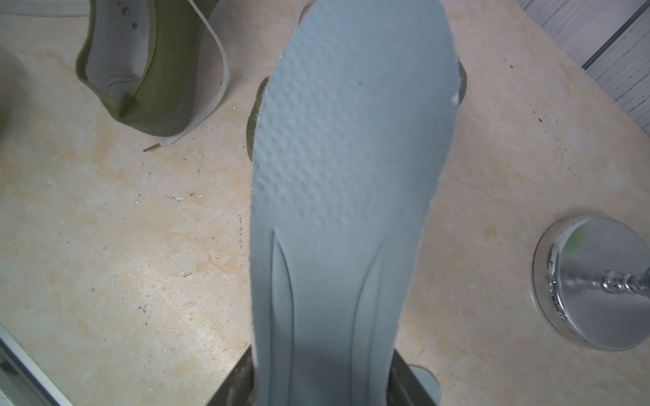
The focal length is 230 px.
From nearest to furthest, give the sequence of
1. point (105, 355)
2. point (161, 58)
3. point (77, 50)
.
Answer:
point (161, 58) → point (105, 355) → point (77, 50)

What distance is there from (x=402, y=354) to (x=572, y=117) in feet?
1.215

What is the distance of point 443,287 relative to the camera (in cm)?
26.2

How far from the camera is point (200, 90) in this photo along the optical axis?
0.266 metres

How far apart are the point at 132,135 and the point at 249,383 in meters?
0.292

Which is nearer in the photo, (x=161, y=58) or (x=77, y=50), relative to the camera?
(x=161, y=58)

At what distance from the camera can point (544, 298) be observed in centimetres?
26.4

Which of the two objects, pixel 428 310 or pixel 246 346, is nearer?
pixel 246 346

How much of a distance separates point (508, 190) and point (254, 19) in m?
0.373

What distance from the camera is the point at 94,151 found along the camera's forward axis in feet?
0.810

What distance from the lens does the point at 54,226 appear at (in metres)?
0.234

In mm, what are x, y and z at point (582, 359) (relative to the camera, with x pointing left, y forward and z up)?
(-306, 266, -160)

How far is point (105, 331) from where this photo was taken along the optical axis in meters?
0.227

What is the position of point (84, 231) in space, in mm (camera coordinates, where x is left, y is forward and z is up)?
(247, 236, -17)

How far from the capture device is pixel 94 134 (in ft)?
0.817

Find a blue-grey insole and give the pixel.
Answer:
(352, 158)

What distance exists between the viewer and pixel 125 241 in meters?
0.239
